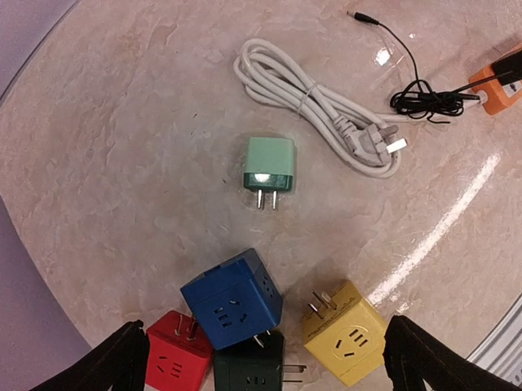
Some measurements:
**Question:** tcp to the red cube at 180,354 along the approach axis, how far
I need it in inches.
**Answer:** 2.6 inches

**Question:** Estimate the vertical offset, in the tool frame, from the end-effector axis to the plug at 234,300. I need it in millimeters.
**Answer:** down by 72 millimeters

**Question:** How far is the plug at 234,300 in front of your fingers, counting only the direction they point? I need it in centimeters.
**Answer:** 8.6 centimeters

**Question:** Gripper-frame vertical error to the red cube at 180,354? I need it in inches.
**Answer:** down by 4.8 inches

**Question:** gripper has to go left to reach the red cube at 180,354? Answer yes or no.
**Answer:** yes

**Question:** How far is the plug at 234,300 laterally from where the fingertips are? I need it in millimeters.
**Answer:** left by 21 millimeters

